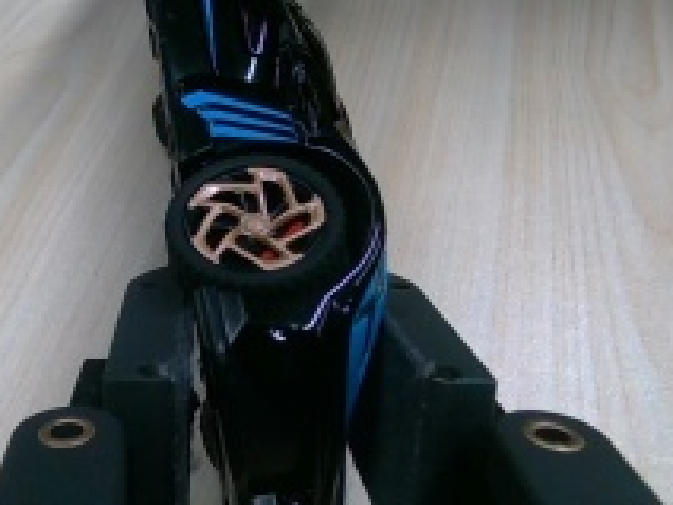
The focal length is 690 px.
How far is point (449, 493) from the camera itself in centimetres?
7.5

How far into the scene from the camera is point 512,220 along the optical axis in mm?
176

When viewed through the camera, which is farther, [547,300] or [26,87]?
[26,87]

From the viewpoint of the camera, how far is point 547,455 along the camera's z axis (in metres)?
0.069

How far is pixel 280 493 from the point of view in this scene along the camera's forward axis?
0.274 feet

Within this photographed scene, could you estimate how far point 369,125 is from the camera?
0.631 feet

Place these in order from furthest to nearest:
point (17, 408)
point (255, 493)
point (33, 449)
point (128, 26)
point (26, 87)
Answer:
1. point (128, 26)
2. point (26, 87)
3. point (17, 408)
4. point (255, 493)
5. point (33, 449)

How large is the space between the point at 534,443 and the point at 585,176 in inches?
5.10

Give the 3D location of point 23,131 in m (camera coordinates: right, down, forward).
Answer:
(-0.086, -0.034, 0.180)

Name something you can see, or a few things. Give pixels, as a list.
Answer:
- toy car (255, 214)

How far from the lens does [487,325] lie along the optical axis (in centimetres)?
15.6

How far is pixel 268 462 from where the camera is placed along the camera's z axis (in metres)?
0.081

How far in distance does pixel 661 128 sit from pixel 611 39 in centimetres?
3.8

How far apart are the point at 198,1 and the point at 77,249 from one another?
0.076m

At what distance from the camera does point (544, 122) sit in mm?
199

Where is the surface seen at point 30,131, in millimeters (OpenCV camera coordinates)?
(-84, -34, 180)

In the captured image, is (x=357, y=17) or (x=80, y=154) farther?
(x=357, y=17)

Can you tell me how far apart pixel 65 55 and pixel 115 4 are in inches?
1.15
